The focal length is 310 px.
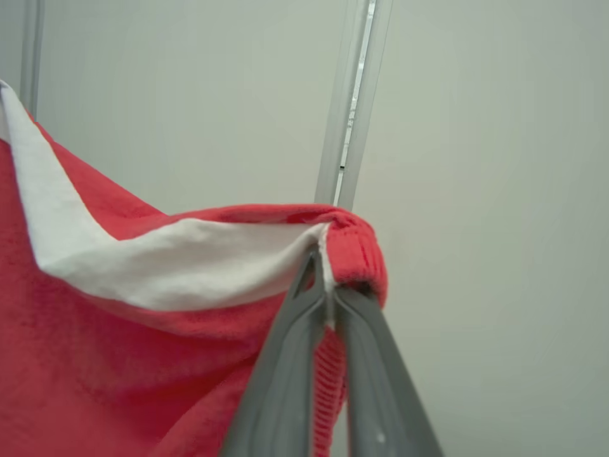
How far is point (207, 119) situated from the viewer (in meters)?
0.692

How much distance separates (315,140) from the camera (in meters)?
0.604

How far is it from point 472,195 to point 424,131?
13.7 centimetres

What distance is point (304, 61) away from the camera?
0.604m

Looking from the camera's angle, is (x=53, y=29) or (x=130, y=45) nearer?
(x=130, y=45)

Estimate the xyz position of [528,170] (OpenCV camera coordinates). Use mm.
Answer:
(356, -92, 477)

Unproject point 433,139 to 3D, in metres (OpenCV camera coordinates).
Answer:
(0.222, -0.153, 0.528)

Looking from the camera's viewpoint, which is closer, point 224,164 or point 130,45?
point 224,164

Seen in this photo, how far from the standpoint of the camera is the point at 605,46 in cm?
42.9

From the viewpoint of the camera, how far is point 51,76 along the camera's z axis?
2.905ft

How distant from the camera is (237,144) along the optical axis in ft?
2.193

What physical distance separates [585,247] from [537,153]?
0.162 m

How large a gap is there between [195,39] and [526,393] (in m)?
0.937

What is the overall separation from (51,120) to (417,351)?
1118 mm

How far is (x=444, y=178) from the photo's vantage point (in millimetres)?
524

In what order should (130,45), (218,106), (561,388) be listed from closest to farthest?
(561,388) → (218,106) → (130,45)

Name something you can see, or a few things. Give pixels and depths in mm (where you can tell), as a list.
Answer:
- vertical metal post (351, 101): 580 mm
- garment (71, 330)

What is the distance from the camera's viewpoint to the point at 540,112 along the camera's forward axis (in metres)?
0.467
